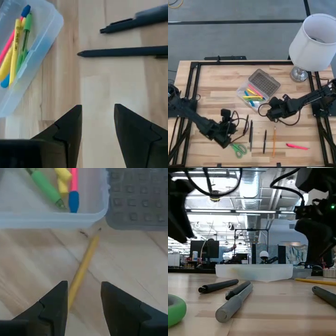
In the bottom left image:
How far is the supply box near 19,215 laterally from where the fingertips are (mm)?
left by 50 millimetres
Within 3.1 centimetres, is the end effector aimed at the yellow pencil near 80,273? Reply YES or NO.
YES
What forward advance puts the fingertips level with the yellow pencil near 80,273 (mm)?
about 49 millimetres
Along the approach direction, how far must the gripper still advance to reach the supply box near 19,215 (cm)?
about 3.4 centimetres
